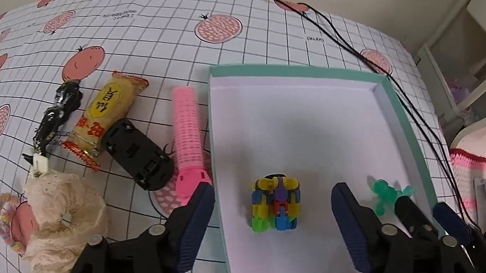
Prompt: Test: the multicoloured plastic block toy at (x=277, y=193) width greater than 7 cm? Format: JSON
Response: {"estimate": false}

